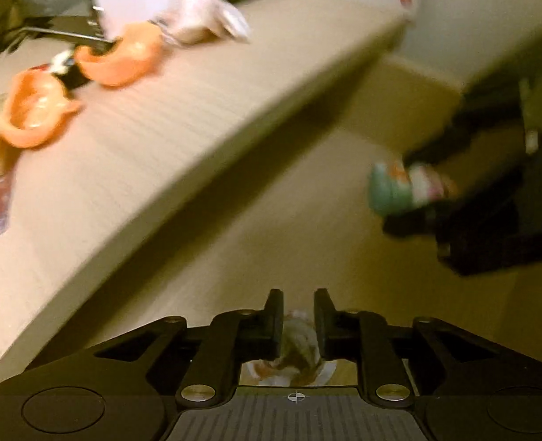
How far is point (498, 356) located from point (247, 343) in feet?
0.223

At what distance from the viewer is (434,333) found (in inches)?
3.04

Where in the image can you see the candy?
(294, 350)

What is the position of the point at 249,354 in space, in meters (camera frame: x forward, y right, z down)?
(0.089, -0.007, 0.038)

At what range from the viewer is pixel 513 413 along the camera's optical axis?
0.043 m

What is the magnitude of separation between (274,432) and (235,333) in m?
0.036

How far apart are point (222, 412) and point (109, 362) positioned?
0.107 feet

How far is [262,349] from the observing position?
0.296 ft

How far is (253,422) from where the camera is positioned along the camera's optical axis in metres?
0.054

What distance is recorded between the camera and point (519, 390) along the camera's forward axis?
0.049 meters

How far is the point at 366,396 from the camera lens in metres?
0.059

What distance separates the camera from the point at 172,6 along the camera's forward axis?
203 mm

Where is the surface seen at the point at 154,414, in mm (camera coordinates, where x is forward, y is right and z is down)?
(54, -23, 38)

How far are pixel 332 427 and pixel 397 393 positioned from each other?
0.016 m

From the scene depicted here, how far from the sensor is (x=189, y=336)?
0.086 metres
